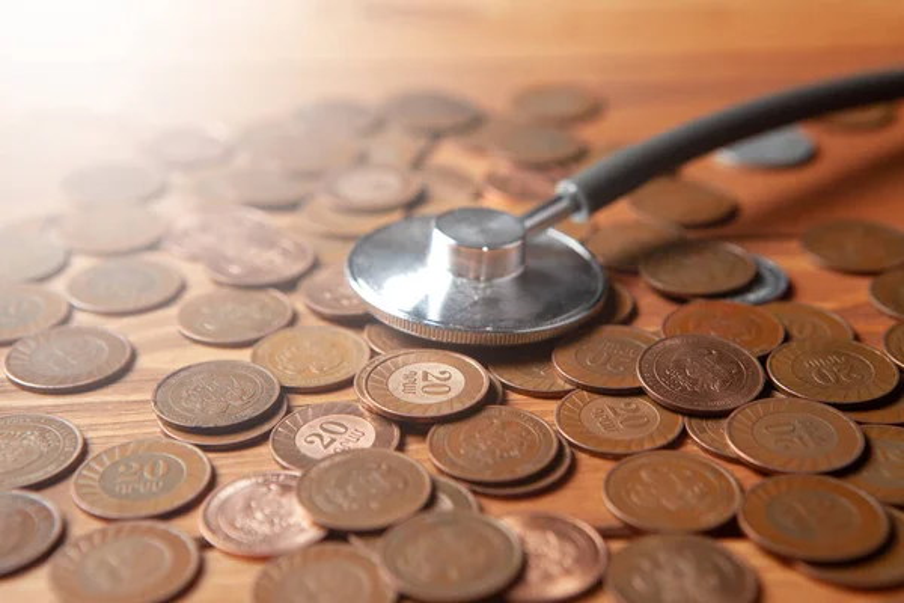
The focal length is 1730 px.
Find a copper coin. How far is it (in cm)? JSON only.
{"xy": [812, 519], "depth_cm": 23.8}
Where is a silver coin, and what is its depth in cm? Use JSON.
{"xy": [770, 149], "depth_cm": 34.3}
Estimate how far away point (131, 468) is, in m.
0.25
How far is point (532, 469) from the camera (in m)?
0.25
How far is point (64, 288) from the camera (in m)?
0.29
